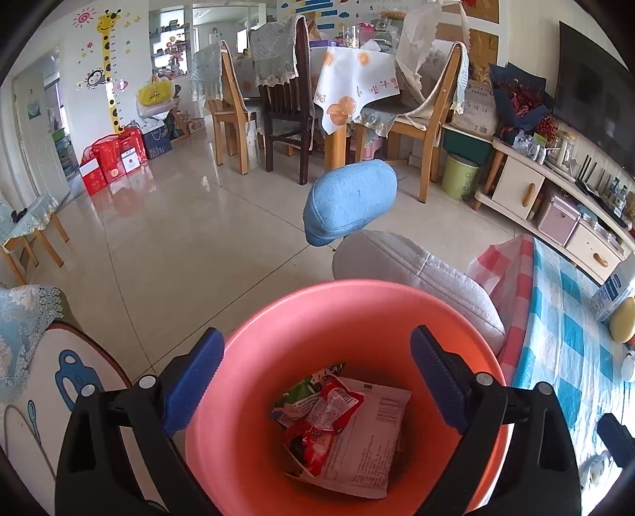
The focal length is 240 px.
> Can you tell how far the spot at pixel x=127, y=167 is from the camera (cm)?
174.5 cm
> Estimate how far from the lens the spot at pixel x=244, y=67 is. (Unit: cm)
104.0 cm
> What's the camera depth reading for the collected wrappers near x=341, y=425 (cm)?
20.0 cm
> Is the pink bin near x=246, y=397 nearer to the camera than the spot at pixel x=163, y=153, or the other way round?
the pink bin near x=246, y=397
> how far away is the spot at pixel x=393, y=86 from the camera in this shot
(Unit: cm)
88.9 cm
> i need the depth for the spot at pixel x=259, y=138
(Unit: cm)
140.0 cm
